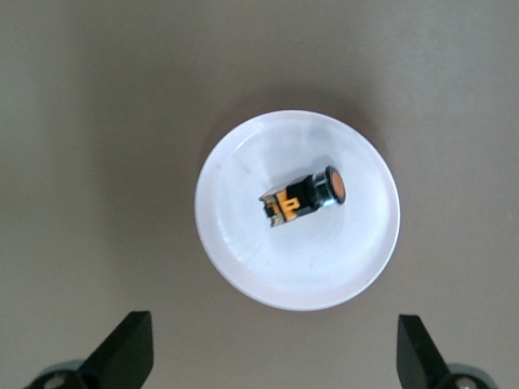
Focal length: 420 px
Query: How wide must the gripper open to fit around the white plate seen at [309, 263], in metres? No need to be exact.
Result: approximately 0.19 m
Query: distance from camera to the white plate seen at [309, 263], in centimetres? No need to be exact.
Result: approximately 40 cm
